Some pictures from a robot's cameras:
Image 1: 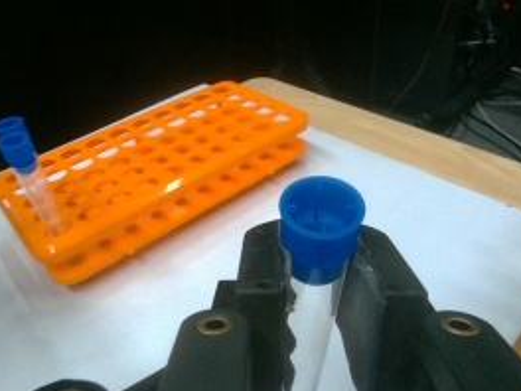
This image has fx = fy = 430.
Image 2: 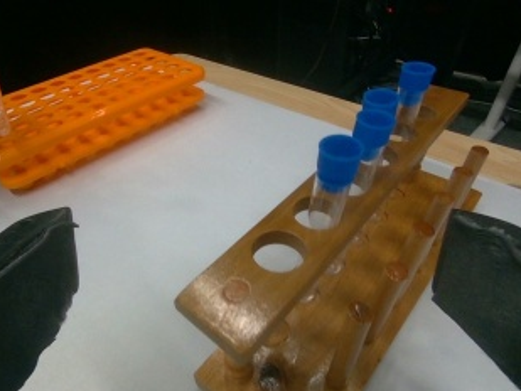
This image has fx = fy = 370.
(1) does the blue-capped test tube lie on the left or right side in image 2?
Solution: Right
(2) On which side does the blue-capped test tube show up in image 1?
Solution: Left
